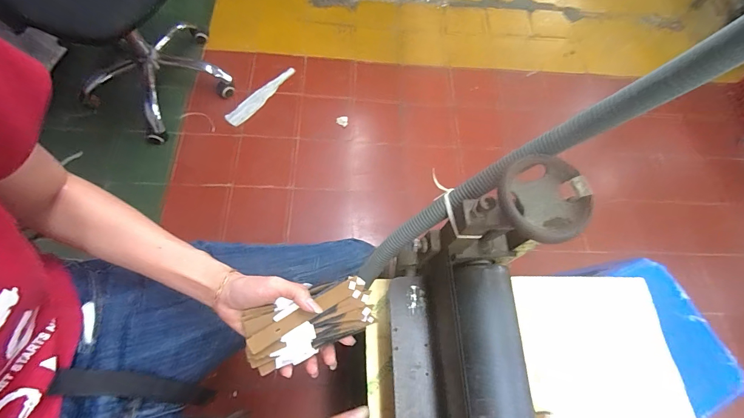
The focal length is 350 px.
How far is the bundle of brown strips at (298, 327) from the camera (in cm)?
37.5
